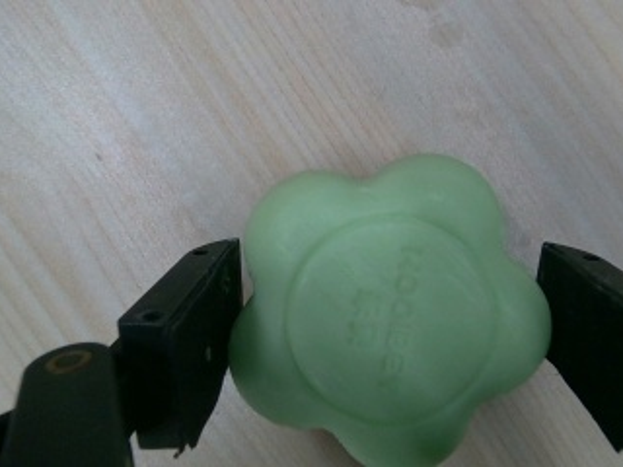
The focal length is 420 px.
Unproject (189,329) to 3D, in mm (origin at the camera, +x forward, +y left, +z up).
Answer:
(67, 19, -15)

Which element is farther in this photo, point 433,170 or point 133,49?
point 133,49

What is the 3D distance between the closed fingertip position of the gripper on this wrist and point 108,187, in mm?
72

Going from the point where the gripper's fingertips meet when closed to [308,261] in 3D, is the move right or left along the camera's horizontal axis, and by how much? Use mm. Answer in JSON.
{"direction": "left", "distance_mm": 18}

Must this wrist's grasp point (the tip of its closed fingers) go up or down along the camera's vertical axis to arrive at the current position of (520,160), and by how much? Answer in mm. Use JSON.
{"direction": "up", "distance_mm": 26}

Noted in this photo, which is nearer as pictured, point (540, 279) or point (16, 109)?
point (540, 279)

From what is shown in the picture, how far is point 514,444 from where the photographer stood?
4.37 inches

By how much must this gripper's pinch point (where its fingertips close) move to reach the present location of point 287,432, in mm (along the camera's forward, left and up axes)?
(3, 24, -47)

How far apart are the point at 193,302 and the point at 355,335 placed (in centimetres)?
2.8

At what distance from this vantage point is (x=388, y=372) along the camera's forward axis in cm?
7.5

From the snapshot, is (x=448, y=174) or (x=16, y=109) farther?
(x=16, y=109)

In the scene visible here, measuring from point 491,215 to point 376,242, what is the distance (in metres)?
0.022

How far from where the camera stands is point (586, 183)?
0.346 feet

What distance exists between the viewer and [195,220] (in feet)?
0.367

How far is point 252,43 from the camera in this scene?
0.108 meters

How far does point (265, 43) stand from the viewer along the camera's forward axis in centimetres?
10.8

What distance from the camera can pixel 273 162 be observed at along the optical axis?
11.0 centimetres

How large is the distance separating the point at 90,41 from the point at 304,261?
0.274ft

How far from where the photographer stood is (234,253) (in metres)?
0.086

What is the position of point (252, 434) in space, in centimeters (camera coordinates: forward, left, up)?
(11.5, 1.6, -5.4)

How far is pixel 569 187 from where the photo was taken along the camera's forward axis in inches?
4.16

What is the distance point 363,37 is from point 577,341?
0.085 m

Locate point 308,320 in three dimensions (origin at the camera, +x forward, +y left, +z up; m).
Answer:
(0.076, 0.000, -0.015)

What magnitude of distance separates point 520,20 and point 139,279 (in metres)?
0.119
